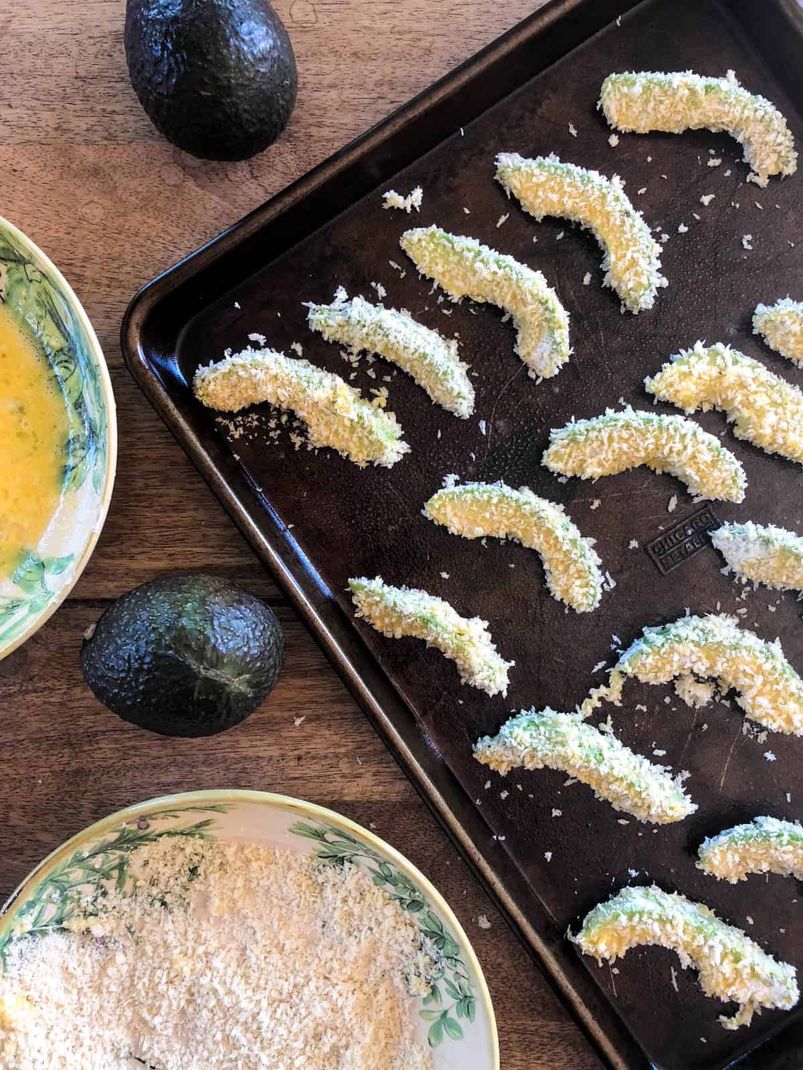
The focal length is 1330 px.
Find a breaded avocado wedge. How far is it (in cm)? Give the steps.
Pixel: (586, 764)
Edges: (485, 736), (695, 805)
Apparent span = √((695 − 485)² + (805 − 736)²) = 221 px
Actual span ≈ 9.8 cm
Distance = focal length × actual span ÷ apparent span = 1330 × 9.8 ÷ 221 = 59.0 cm
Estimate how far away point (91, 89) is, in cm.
59.7
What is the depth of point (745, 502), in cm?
60.3
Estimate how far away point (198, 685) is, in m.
0.53
